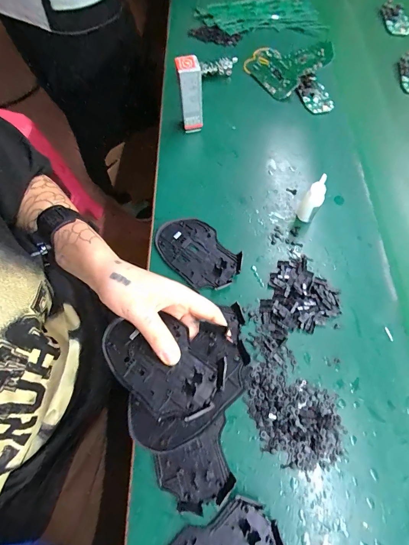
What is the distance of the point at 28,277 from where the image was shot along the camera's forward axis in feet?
0.879

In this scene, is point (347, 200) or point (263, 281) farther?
point (347, 200)

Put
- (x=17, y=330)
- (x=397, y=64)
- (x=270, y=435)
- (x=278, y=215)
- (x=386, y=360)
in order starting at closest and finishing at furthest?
(x=17, y=330)
(x=270, y=435)
(x=386, y=360)
(x=278, y=215)
(x=397, y=64)

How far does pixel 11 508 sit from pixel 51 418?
105 mm

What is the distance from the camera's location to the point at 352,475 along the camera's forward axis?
286mm

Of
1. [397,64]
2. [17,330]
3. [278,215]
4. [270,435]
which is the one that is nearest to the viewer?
[17,330]

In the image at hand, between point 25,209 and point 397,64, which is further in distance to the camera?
point 397,64

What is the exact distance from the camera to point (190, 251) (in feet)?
1.249

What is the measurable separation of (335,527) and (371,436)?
0.087 m

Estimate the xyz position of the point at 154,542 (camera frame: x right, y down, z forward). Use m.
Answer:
(-0.044, 0.239, 0.265)

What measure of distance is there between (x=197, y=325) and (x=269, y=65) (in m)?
0.470

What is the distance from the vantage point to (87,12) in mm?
590

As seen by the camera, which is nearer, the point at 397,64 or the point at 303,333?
the point at 303,333

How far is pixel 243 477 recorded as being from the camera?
0.287m

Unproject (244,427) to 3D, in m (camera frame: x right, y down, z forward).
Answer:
(0.040, 0.156, 0.302)

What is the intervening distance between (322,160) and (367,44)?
1.141ft

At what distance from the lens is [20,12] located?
0.570 m

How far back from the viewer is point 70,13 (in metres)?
0.573

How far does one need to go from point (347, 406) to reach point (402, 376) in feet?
0.239

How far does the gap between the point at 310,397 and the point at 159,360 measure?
0.535ft

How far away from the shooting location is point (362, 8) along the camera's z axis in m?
0.636

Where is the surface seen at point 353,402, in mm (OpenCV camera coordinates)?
(154, 135, 310)

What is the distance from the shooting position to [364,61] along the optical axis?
0.572m
